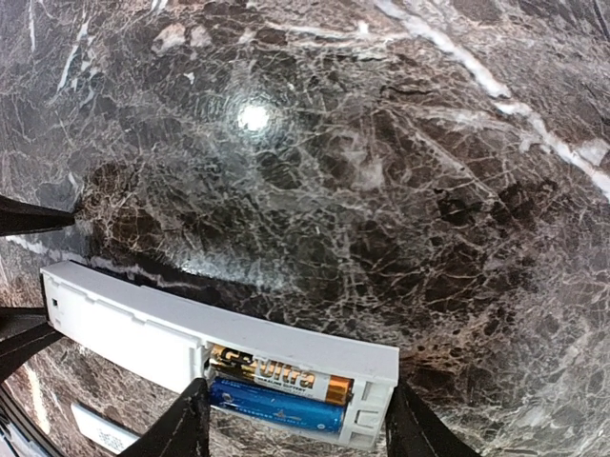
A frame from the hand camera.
straight-line distance the surface at x=35, y=236 to the surface at x=269, y=48 (metres)	0.17
closer to camera (the surface at x=269, y=48 vs the surface at x=66, y=16)	surface at x=269, y=48
the blue battery @ x=276, y=405 camera range (metres)	0.09
